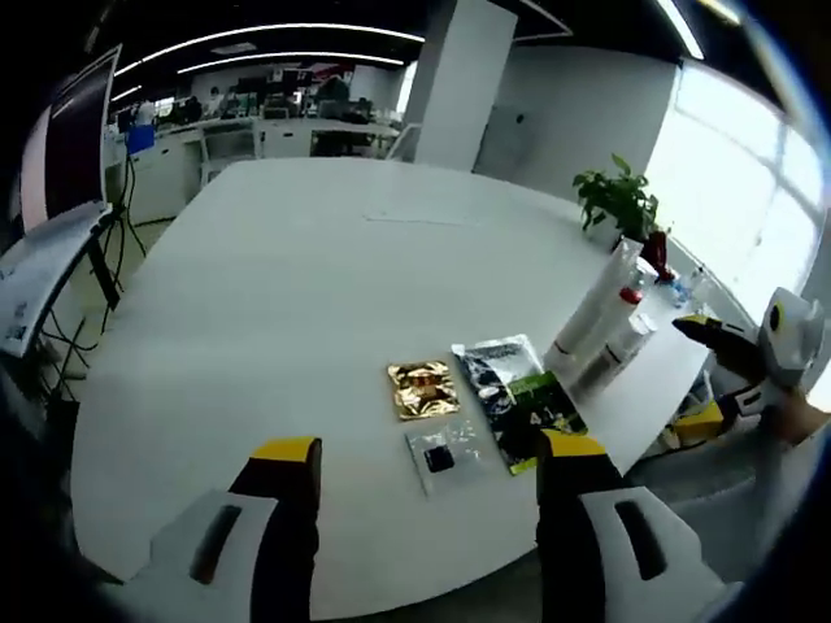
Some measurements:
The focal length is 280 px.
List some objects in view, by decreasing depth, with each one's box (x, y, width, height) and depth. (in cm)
office chair: [200, 121, 57, 67]; 122.1 cm
green potted plant: [573, 154, 85, 94]; 74.4 cm
black green packet: [452, 335, 134, 140]; 27.3 cm
gold foil packet: [387, 361, 73, 60]; 26.3 cm
white bottle: [569, 314, 88, 87]; 22.7 cm
clear plastic bag: [405, 414, 81, 83]; 21.7 cm

